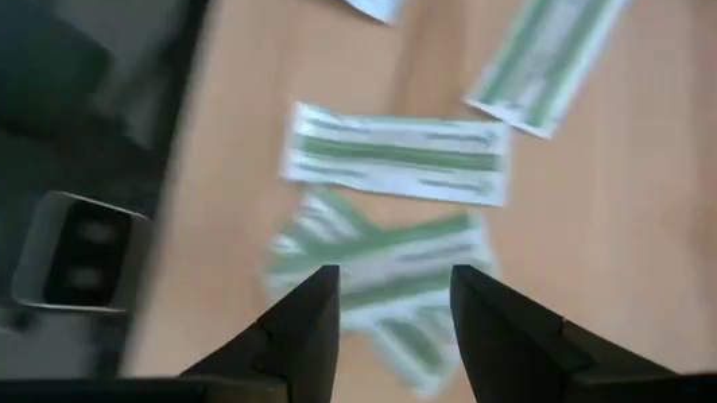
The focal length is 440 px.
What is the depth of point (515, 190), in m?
0.16
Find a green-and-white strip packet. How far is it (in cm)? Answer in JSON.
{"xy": [527, 86], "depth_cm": 17.1}
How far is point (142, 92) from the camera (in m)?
0.23
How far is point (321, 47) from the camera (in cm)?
20.4
